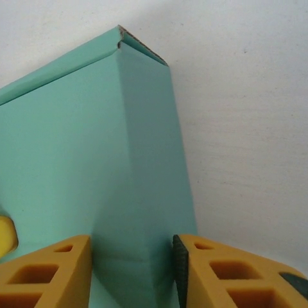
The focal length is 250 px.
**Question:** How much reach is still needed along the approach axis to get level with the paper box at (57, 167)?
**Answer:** Roughly 0.012 m ahead of the tips.

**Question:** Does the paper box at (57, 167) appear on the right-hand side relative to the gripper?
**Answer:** nope

